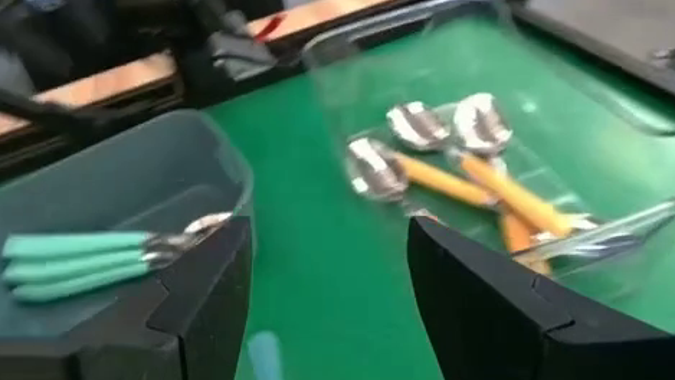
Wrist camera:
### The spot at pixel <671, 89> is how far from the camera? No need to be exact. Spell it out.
forty-three centimetres

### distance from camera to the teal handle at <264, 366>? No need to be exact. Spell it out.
thirty centimetres

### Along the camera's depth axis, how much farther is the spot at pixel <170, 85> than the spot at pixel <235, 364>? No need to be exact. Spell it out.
forty-five centimetres

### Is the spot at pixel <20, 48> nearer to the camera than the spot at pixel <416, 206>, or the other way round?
the spot at pixel <20, 48>

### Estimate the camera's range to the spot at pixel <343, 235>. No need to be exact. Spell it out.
thirty-seven centimetres

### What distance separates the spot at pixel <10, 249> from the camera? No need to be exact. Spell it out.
thirty-five centimetres

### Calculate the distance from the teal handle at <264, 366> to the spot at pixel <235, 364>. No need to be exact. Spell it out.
twenty-three centimetres

